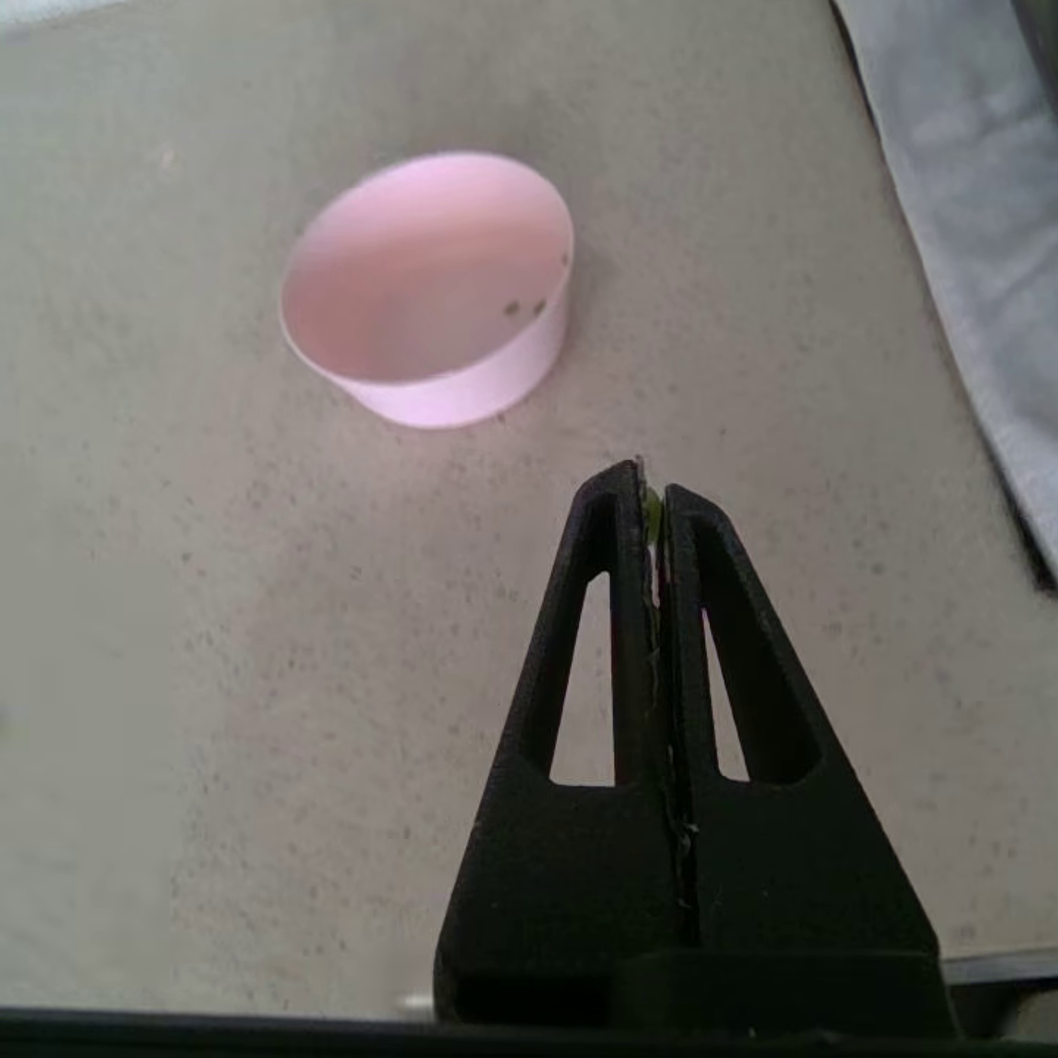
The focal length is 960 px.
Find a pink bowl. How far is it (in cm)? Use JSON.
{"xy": [432, 259], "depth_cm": 42.7}
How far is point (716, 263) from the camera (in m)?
0.40
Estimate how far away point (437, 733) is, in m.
0.32
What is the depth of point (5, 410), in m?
0.45
